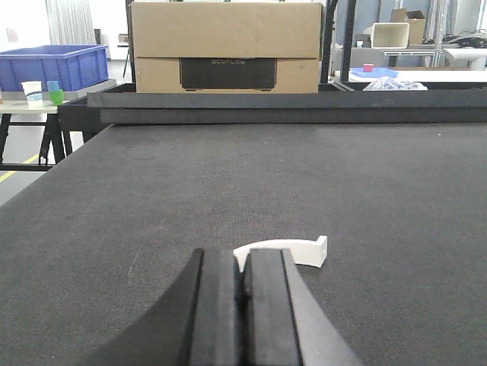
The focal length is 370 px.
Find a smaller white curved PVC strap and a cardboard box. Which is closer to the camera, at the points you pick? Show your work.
Smaller white curved PVC strap: pixel (307, 252), depth: about 38.0 cm
Cardboard box: pixel (195, 47), depth: about 90.8 cm
Compare the depths: 38.0 < 90.8
Closer to the camera: smaller white curved PVC strap
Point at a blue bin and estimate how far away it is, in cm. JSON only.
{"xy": [78, 65], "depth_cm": 151.5}
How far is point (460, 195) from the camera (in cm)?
55.0
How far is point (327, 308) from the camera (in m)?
0.33
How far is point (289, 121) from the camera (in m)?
0.94
